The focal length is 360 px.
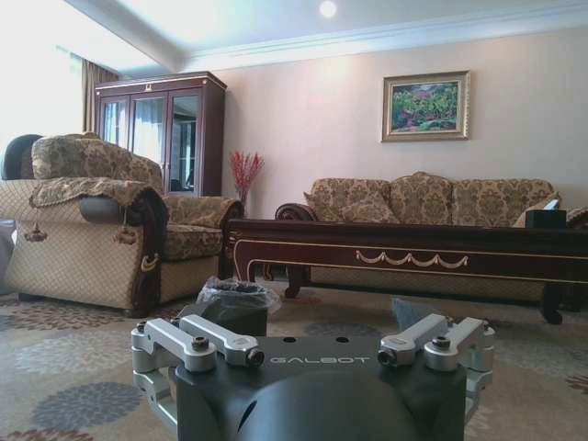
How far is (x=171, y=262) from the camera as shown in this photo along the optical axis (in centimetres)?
192.4

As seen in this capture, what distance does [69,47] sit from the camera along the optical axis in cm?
375.8

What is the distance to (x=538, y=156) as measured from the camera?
3.085 m

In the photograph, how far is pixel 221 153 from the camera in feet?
13.196

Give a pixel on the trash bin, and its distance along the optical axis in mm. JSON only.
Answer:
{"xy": [238, 301], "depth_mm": 1115}

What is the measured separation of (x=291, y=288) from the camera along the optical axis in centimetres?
237.7

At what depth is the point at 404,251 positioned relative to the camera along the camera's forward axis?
149.0 cm

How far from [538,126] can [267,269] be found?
265.6 cm

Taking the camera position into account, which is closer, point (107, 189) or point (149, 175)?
point (107, 189)

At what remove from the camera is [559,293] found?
1.879 m

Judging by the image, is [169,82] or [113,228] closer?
[113,228]

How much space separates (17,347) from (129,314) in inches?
19.14

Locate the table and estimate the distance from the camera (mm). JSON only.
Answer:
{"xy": [413, 258], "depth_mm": 1481}

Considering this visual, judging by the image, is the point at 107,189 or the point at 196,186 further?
the point at 196,186

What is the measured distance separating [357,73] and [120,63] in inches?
106.40

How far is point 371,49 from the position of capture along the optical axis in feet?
11.670

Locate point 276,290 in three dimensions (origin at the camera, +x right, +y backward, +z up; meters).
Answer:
(-0.097, -2.540, -0.481)

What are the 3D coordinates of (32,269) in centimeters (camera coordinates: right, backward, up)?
(-136.0, -187.6, -24.8)

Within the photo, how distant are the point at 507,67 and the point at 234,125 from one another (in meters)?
2.721
